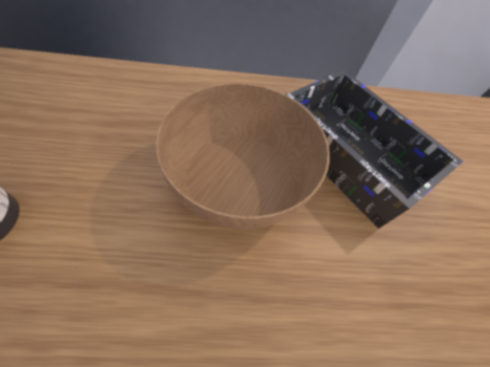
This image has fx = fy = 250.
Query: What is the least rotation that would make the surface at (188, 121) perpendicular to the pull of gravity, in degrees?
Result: 77
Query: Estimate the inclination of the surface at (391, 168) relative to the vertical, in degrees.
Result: 90
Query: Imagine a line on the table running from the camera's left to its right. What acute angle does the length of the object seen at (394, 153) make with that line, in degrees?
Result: 54
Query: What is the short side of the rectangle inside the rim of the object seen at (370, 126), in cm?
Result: 8.4
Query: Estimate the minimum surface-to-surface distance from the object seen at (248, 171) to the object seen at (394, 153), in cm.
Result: 1.1
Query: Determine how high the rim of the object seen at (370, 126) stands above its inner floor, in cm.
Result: 4.2
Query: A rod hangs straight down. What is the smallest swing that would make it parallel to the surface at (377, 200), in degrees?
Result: 0
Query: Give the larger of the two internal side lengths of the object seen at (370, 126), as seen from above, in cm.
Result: 15.4
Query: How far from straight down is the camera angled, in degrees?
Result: 32
